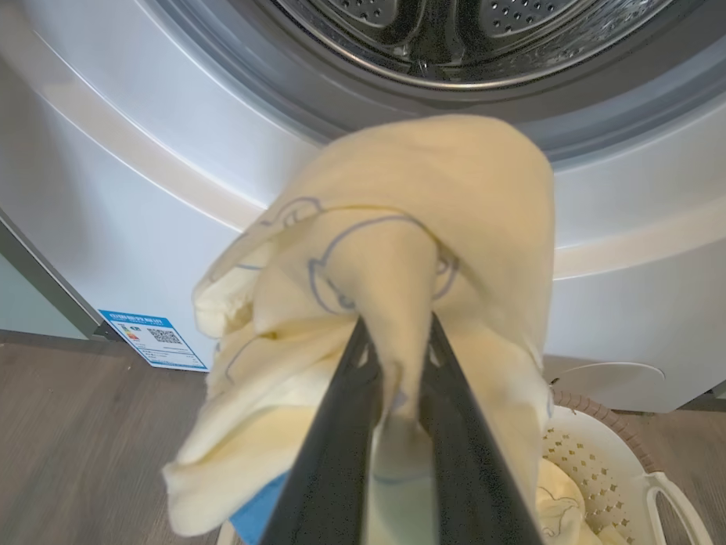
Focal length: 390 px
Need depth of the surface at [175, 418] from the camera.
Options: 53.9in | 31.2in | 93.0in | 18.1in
18.1in
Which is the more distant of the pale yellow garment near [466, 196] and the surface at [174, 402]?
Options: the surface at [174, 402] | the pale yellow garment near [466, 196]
the surface at [174, 402]
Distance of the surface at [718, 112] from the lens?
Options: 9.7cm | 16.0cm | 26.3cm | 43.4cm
16.0cm
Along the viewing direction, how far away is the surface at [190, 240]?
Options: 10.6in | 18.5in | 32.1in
10.6in
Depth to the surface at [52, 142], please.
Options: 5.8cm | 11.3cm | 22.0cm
22.0cm
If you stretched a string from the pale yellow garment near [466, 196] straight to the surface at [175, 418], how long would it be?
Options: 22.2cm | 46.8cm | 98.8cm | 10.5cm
46.8cm
